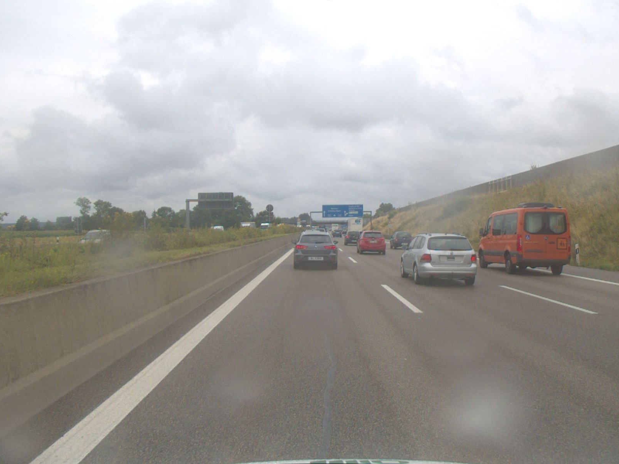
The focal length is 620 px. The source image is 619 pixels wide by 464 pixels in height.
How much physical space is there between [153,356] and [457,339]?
4230 millimetres

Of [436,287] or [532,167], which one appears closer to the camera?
[436,287]

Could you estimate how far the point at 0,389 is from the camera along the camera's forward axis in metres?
4.70

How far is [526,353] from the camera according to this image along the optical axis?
7.77 m

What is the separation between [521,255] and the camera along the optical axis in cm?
2115

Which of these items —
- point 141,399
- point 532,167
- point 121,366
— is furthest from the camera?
point 532,167

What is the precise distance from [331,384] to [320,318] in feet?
15.0

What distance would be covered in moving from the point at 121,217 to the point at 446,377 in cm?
935

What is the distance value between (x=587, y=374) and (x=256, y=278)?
44.5ft

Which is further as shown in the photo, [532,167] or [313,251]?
[532,167]

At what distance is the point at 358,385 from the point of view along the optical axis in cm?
614

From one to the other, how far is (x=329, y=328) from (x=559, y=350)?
3370 mm

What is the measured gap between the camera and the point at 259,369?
22.5ft

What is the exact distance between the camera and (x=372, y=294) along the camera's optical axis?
14825mm

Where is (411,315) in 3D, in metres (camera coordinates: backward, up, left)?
(-11.39, -1.46, -1.87)

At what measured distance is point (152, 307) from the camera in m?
9.02

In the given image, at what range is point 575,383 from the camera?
6.27 m

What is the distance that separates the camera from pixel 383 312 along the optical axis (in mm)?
11720

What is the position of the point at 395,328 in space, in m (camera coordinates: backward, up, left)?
(-9.85, -1.45, -1.36)

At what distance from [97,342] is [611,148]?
179 ft

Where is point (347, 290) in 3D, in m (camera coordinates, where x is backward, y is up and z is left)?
(-15.72, -1.42, -0.95)

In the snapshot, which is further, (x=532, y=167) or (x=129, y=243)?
(x=532, y=167)

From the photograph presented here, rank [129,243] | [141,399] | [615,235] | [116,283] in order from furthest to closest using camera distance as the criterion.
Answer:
1. [615,235]
2. [129,243]
3. [116,283]
4. [141,399]
